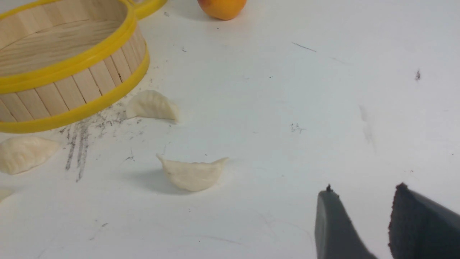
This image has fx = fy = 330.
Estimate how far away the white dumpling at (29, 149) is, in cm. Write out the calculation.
Physical size ≈ 3.2 cm
Endpoints: (29, 136), (29, 169)
Size in pixels = 169 - 136 = 33 px
Depth = focal length · physical size / size in pixels = 330 · 3.2 / 33 = 32.0 cm
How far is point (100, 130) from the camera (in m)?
0.349
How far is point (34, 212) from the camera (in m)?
0.279
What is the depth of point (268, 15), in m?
0.500
